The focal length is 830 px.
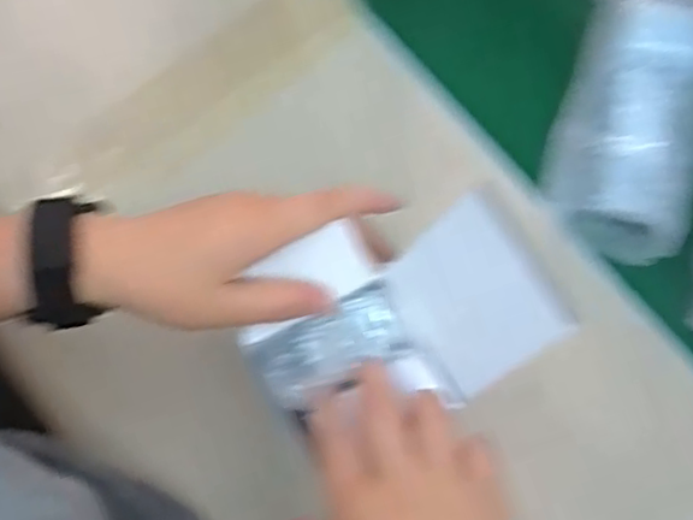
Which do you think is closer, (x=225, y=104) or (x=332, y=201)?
(x=332, y=201)

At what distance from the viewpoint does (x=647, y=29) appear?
548mm

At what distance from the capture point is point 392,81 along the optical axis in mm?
574

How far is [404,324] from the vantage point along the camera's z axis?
1.245 ft

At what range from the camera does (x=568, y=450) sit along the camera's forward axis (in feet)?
1.73

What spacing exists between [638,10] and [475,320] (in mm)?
299

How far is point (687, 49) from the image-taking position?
0.55 metres

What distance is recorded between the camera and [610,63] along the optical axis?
21.90 inches

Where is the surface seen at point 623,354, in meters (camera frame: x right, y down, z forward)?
(0.186, 0.063, 0.550)

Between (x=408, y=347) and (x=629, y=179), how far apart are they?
242mm

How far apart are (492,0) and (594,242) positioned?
1.792 ft

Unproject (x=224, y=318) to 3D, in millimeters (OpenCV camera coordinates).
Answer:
(-53, 25, 362)

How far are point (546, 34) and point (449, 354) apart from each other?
73.8 centimetres

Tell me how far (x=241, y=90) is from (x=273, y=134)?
1.54 inches

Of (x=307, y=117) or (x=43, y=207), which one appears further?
(x=307, y=117)

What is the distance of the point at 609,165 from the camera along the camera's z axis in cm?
53.8

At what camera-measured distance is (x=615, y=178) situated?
538 millimetres

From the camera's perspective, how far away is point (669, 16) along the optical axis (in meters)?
0.55

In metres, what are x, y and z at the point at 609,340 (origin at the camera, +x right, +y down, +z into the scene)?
(0.177, 0.054, 0.553)

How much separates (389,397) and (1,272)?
0.17 metres

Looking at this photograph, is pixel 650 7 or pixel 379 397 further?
pixel 650 7
